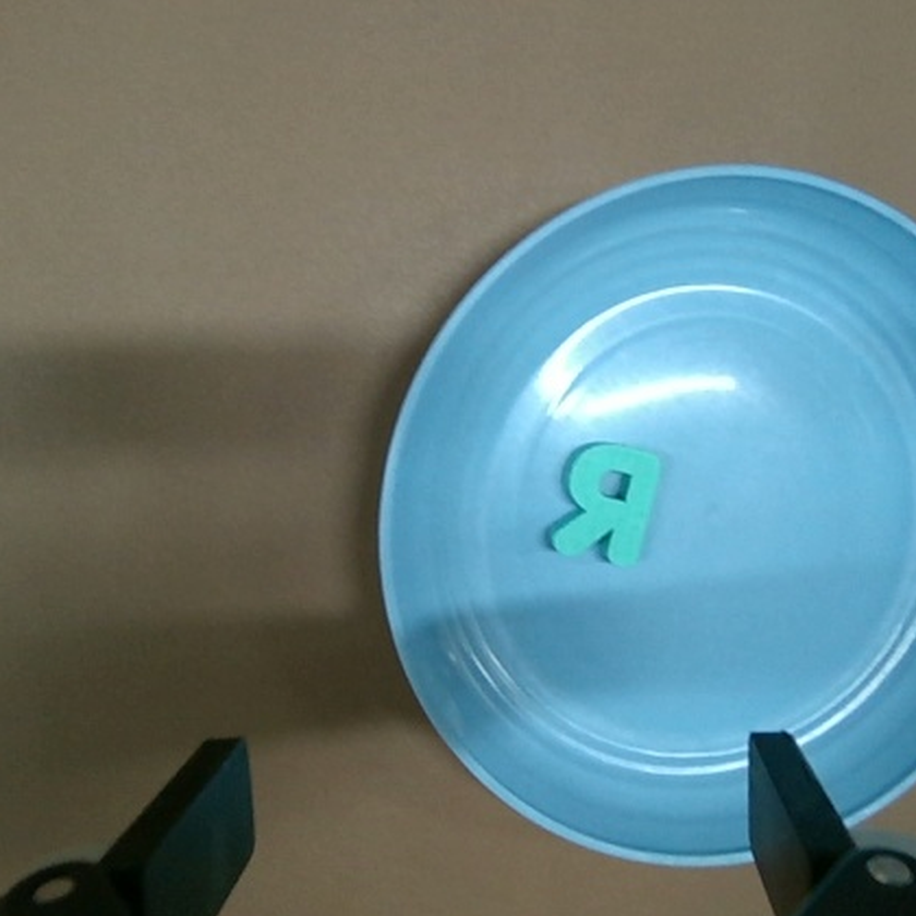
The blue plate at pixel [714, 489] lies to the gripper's right.
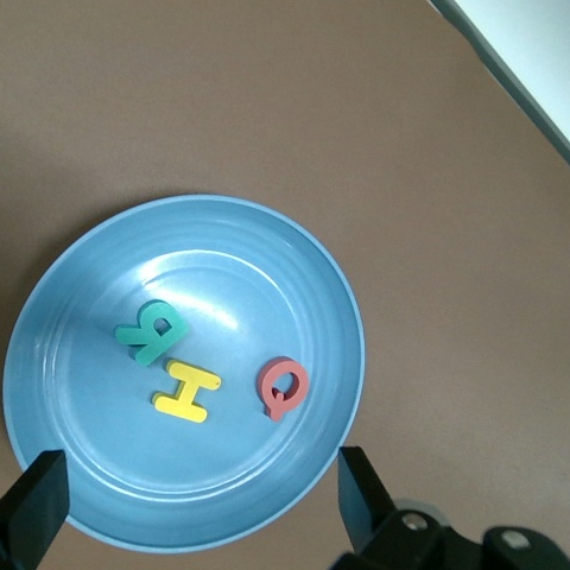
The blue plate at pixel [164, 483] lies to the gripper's left.
